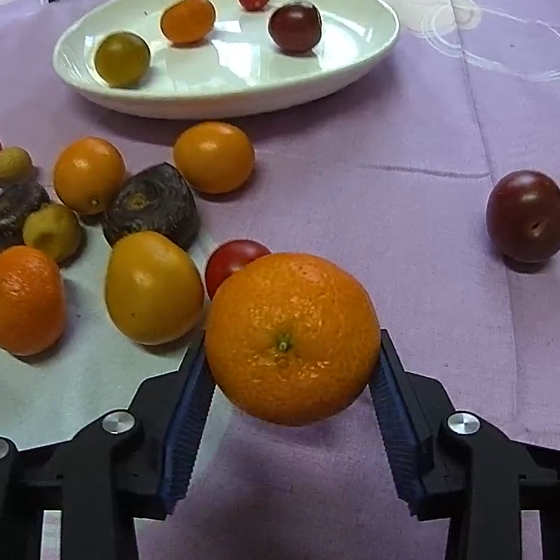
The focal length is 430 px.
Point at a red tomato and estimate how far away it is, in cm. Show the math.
Position in the image: (233, 255)
Edges: (205, 279), (255, 242)
Apparent size = √((255 - 205)² + (279 - 242)²) = 62 px
Physical size ≈ 2.3 cm
Distance = focal length × physical size / apparent size = 430 × 2.3 / 62 = 16.0 cm
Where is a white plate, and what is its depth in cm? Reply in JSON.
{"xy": [238, 74], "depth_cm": 27.9}
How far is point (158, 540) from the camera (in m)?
0.109
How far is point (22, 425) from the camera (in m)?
0.130
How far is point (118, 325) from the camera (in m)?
0.145
